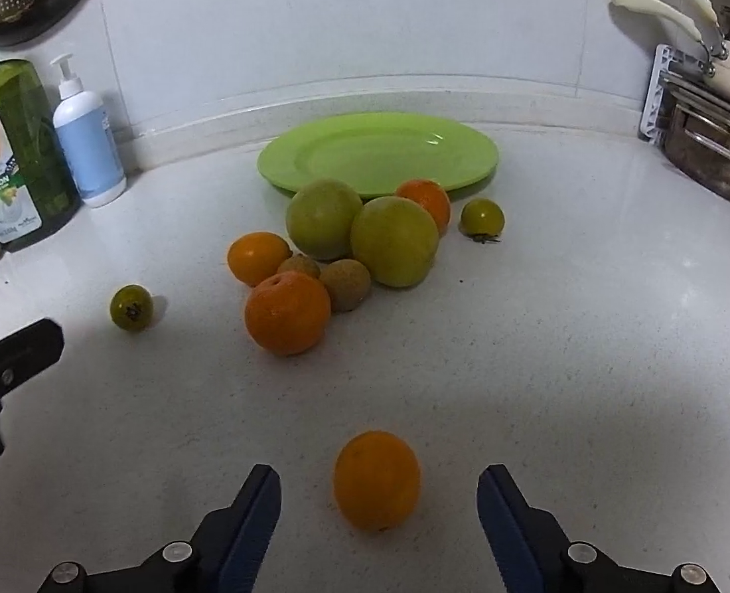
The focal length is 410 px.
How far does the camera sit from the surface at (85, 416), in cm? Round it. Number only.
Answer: 18
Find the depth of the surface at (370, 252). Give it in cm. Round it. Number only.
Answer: 22
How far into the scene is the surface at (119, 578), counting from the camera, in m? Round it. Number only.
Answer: 0.06
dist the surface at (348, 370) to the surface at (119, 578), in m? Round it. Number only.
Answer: 0.15
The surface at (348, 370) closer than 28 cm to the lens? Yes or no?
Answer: Yes.
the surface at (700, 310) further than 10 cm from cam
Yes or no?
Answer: Yes.
